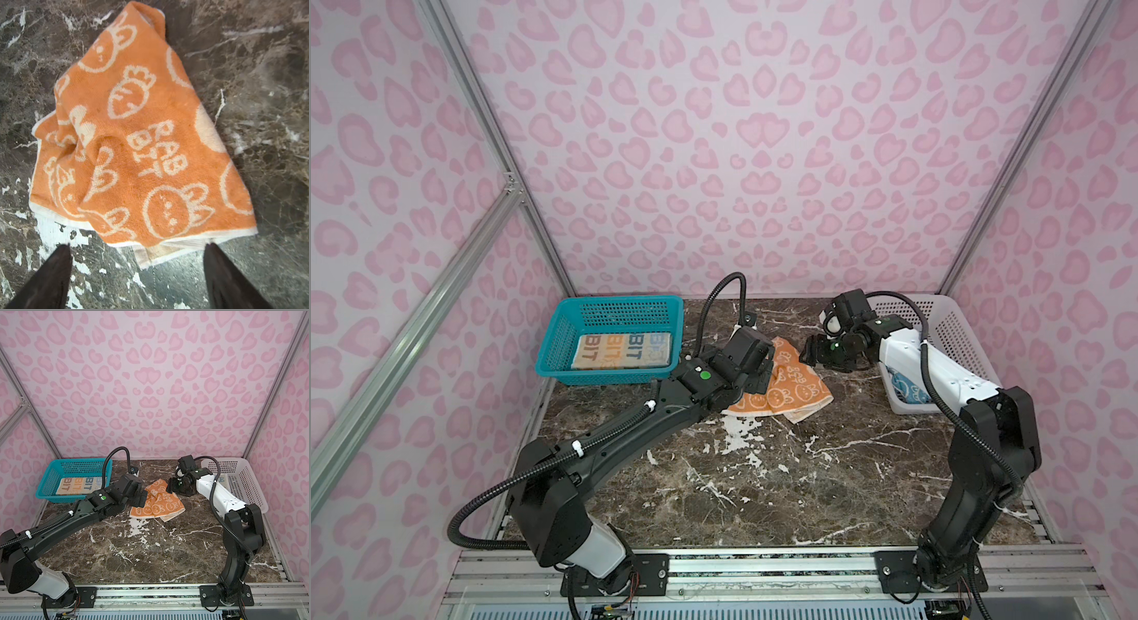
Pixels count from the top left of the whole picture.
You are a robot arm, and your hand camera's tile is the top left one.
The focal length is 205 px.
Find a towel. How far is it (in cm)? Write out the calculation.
Position in the image: (139, 138)
Edges: (74, 64), (167, 258)
Apparent size = sqrt((167 - 74)**2 + (258 - 64)**2) = 215 px
Real size ~ 21.7 cm
Depth = focal length * real size / apparent size = 205 * 21.7 / 215 = 20.7 cm
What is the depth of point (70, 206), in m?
0.253
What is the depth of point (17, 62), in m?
0.300
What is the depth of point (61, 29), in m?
0.265
